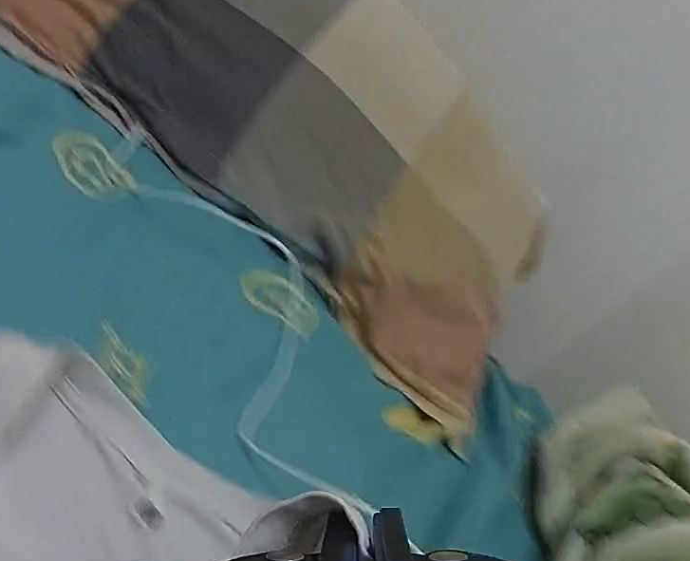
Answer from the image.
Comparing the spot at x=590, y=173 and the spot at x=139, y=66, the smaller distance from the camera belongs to the spot at x=139, y=66.
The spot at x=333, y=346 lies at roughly 57 cm from the camera.
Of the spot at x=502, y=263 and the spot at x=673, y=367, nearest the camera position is the spot at x=502, y=263.
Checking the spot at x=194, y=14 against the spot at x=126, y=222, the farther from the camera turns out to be the spot at x=194, y=14.
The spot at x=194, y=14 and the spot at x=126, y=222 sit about 27 cm from each other.
